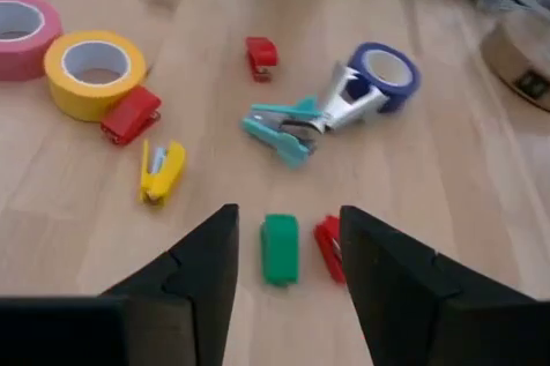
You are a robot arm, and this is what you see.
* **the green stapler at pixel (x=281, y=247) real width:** 20 mm
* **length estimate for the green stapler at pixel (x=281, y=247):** 40 mm
